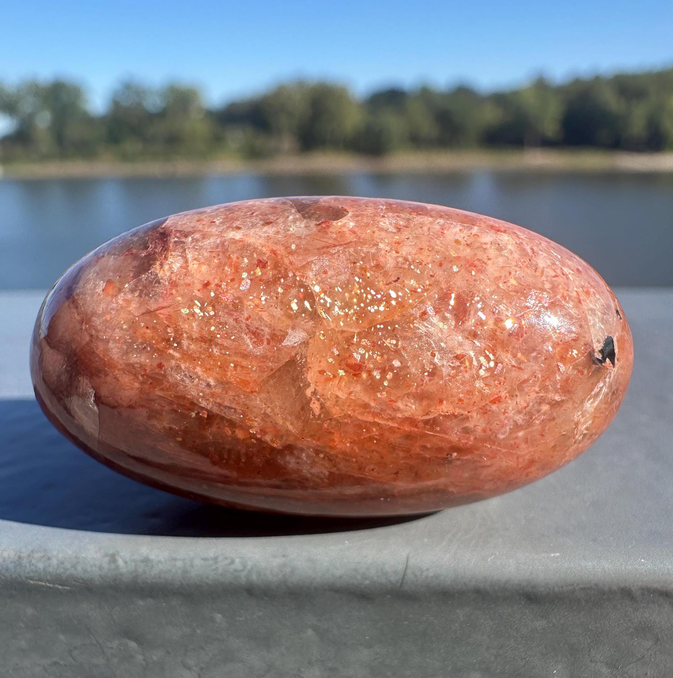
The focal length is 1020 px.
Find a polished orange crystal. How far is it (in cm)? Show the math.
Position in the image: (332, 356)
Edges: (35, 352), (629, 360)
Span in pixels = sqrt((629 - 35)^2 + (360 - 352)^2) = 594 px
Actual span ≈ 6.3 cm
Distance from the camera = focal length * actual span / span in pixels = 1020 * 6.3 / 594 = 10.8 cm
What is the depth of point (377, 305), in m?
0.106
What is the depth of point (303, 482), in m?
0.107
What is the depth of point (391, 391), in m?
0.105
